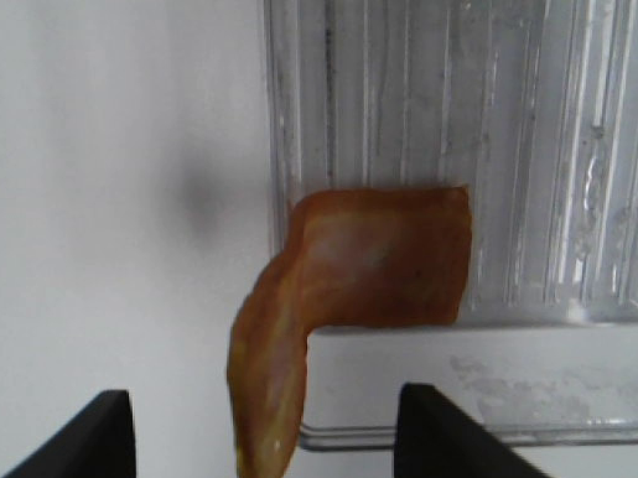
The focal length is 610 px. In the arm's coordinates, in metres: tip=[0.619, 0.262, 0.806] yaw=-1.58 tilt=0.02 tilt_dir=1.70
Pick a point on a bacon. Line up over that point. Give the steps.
Bacon: pixel (330, 290)
Going straight down, the gripper lands at: (261, 430)
Gap right in the picture ≈ 0.020 m
Gap up in the picture ≈ 0.001 m
Picture right, in the arm's axes = (cos(yaw), sin(yaw)) = (cos(-1.58), sin(-1.58)) = (-0.009, -1.000)
Picture up, in the arm's axes = (-sin(yaw), cos(yaw)) = (1.000, -0.009)
Move = gap right × picture right + gap up × picture up = 0.020 × (-0.009, -1.000) + 0.001 × (1.000, -0.009) = (0.001, -0.020) m
Goal = tip + move = (0.619, 0.262) + (0.001, -0.020) = (0.620, 0.242) m
Distance to move = √(0.001² + (-0.020)²) = 0.02002 m
Lined up to begin with (within 0.02 m)? 0.02002 ≥ 0.02, so no
